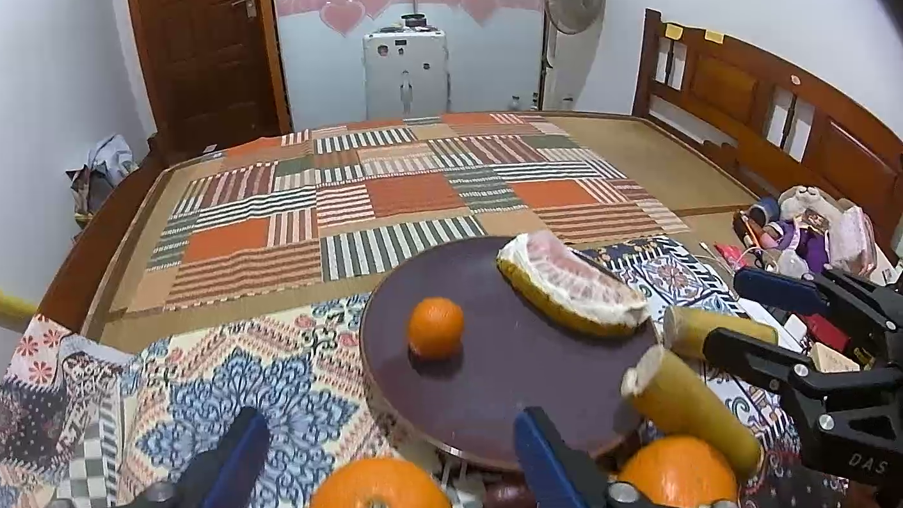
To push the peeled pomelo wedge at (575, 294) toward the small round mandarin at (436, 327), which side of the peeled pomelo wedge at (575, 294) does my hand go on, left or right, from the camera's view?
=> Right.
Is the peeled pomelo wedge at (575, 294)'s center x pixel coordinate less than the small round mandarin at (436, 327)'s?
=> No.
